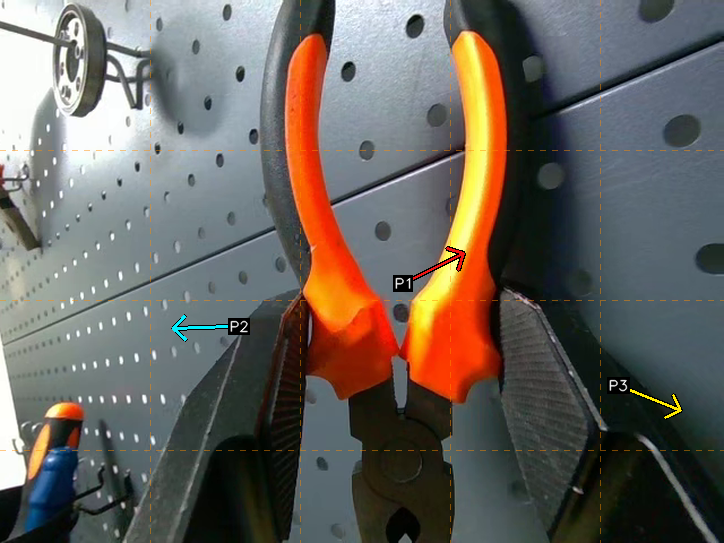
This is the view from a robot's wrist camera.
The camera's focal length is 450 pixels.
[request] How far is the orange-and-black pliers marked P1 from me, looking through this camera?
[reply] 0.085 meters
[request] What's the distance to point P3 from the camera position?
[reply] 0.089 meters
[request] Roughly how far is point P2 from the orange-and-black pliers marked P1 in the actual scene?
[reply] 0.187 meters
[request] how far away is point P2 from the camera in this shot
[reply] 0.229 meters
